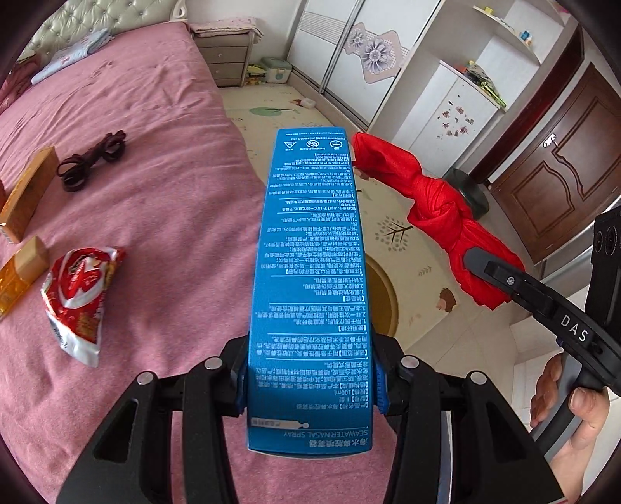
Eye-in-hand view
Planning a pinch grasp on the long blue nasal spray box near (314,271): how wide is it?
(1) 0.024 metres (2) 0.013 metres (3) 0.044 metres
(3) 0.044 metres
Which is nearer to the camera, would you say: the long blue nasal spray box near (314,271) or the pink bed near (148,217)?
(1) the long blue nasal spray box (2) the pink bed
(1) the long blue nasal spray box
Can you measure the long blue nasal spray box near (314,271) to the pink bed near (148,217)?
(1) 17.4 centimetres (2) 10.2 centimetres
(1) 17.4 centimetres
